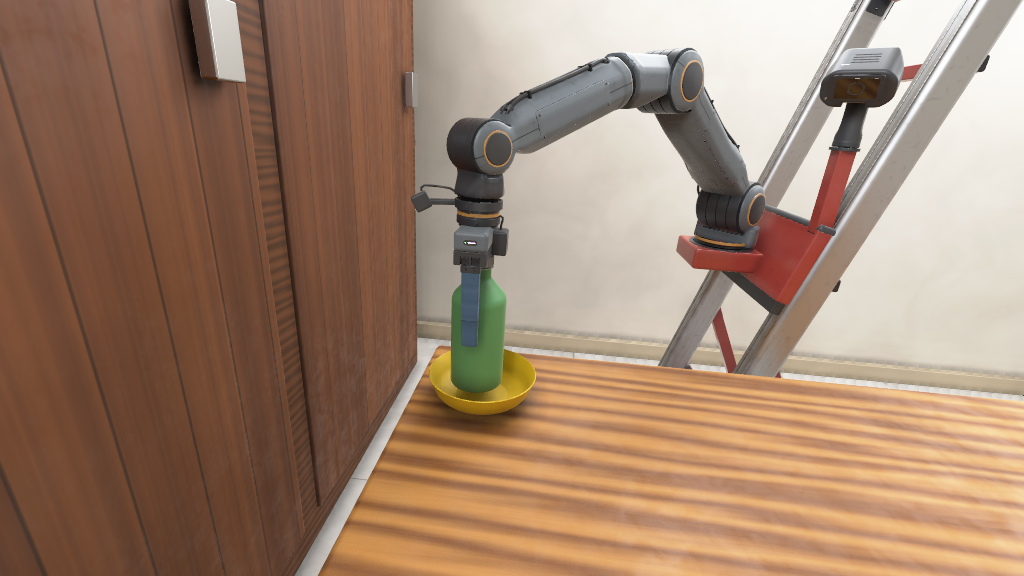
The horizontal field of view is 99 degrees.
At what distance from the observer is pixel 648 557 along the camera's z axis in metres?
0.494

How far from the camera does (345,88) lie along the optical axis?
119.2cm

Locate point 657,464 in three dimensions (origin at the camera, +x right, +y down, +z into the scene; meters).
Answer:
(0.209, 0.253, 0.635)

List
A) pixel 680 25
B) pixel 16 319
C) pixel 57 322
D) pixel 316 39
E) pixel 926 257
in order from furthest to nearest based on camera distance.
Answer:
pixel 926 257 > pixel 680 25 > pixel 316 39 > pixel 57 322 > pixel 16 319

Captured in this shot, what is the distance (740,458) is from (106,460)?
0.892m

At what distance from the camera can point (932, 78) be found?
79.4 cm

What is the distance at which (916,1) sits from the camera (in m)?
1.821

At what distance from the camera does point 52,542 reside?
0.540m

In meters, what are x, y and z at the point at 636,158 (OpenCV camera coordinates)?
(0.596, -0.620, 2.119)

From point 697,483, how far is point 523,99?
0.582m

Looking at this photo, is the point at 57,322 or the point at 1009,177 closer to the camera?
the point at 57,322

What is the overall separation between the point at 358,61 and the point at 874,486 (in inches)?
57.61

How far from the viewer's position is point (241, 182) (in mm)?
819

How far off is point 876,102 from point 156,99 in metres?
1.143

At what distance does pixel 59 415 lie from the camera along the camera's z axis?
1.757 feet

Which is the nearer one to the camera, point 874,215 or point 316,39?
point 874,215

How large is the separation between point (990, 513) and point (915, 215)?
2.085m

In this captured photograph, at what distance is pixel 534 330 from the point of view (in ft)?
8.113

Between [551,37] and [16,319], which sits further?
[551,37]

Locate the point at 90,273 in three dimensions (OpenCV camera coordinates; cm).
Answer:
(-53.1, -1.8, 55.8)

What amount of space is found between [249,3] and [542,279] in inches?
68.86

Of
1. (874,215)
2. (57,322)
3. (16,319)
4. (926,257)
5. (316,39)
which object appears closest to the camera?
(16,319)

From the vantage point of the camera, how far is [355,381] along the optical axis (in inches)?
56.62
